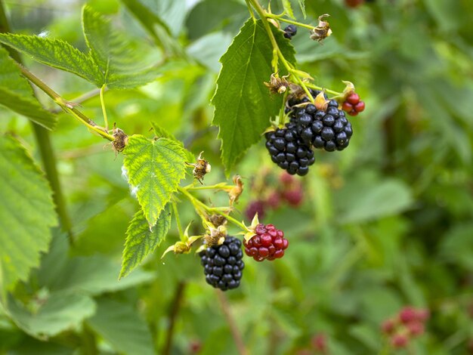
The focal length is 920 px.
depth reading for the ripe black blackberry at (321,125): 34 centimeters.
depth reading for the dried sepal at (200,168): 34 centimeters.
depth reading for the red berry at (266,243): 35 centimeters.
depth reading for the green leaf at (246,90): 35 centimeters.
depth reading for the point at (29,241): 34 centimeters.
